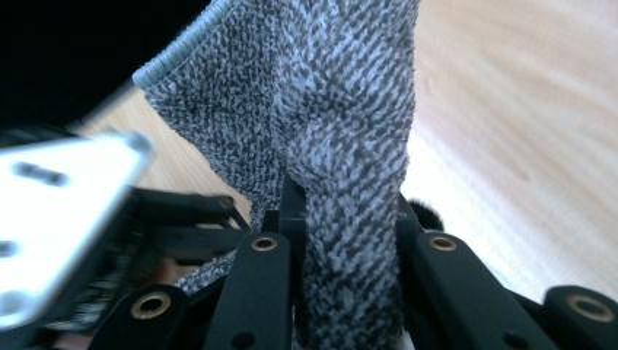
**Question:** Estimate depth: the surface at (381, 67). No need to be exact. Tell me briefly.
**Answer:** 7 centimeters, roughly.

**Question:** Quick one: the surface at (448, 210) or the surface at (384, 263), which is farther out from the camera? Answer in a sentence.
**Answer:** It's the surface at (448, 210).

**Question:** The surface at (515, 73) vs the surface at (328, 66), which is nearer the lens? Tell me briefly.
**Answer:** The surface at (328, 66), by the look of it.

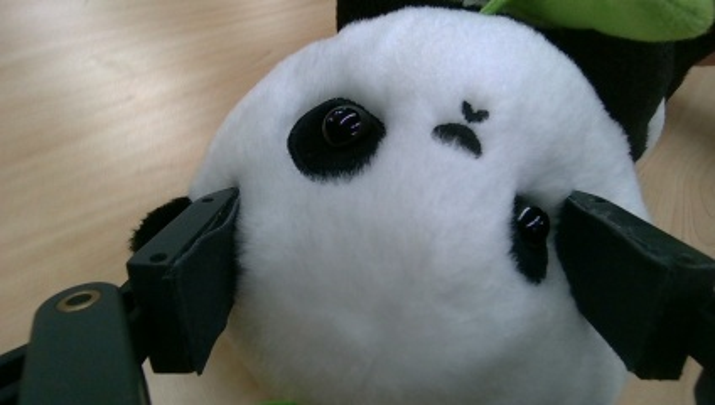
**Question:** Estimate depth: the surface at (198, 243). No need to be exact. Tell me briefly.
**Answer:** 7 centimeters, roughly.

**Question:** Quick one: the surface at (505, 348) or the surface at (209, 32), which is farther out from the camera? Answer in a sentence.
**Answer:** It's the surface at (209, 32).

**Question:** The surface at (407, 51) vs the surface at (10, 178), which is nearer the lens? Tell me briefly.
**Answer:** The surface at (407, 51), by the look of it.

